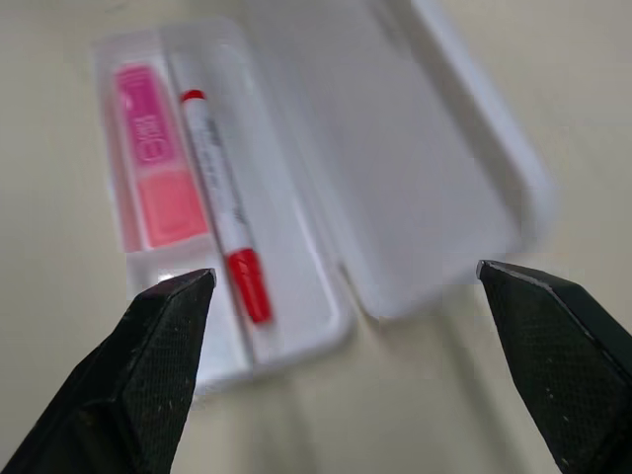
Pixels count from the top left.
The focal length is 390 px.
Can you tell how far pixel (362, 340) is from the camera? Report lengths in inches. Depth: 7 in.
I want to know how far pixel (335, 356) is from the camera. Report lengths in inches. Its depth is about 7 in.
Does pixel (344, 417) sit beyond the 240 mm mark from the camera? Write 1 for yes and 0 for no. 0
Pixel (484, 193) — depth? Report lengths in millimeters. Looks like 111 mm.
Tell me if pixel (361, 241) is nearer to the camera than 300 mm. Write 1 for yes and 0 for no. 1
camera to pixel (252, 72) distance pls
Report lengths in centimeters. Depth: 23 cm.
